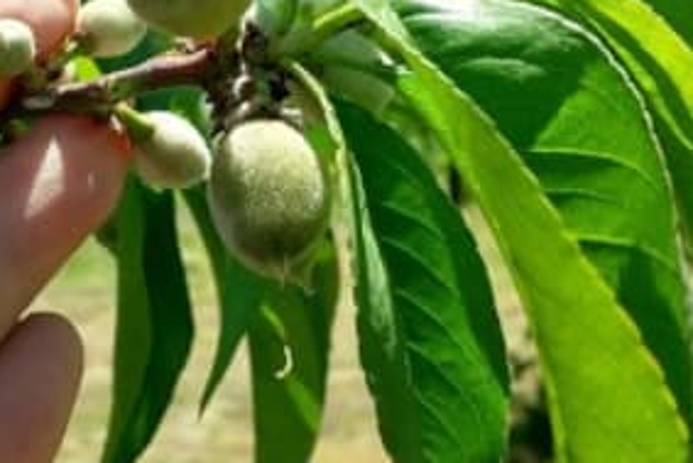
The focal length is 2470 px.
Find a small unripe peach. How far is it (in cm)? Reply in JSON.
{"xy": [268, 194], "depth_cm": 30.5}
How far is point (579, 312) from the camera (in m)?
0.292
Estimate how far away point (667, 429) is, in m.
0.287
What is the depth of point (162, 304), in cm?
37.6
